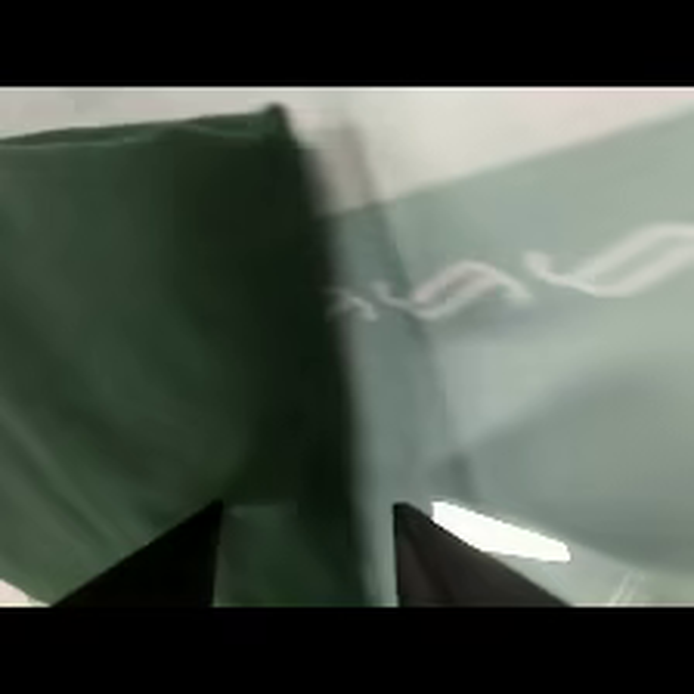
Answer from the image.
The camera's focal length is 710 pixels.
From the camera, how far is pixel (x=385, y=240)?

0.146 m

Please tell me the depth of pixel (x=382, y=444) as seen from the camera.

0.174 m

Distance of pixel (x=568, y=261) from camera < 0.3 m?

Yes

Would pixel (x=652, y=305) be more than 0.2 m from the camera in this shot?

No

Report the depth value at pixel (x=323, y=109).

0.142 m

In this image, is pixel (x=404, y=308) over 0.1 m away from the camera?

Yes

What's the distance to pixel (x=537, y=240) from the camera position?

0.124 m

